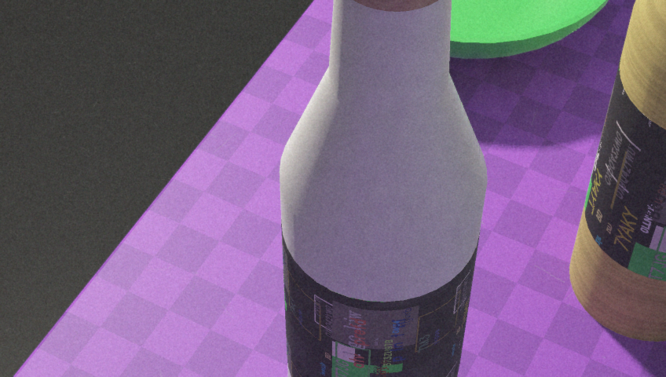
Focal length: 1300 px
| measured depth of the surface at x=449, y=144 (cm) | 34.6 |
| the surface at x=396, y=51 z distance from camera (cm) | 31.6 |
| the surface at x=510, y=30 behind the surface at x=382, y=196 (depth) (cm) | 25.8 |
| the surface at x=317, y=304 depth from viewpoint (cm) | 38.5 |
